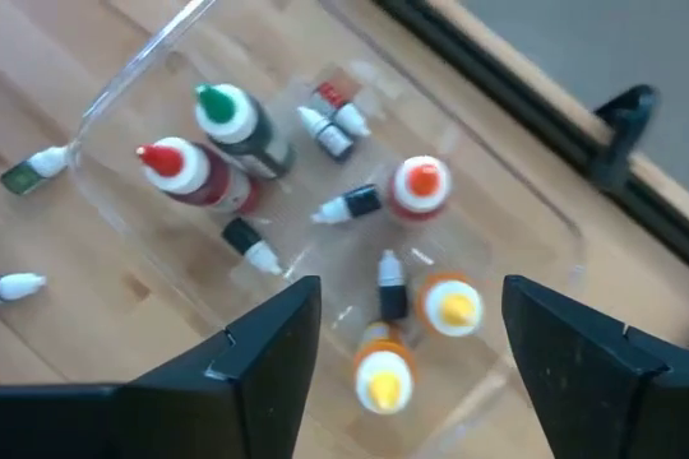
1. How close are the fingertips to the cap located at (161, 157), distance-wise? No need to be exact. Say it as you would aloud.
sixteen centimetres
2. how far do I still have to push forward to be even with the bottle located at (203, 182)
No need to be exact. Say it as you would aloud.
twelve centimetres
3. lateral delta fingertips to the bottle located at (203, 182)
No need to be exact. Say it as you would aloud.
eleven centimetres to the left
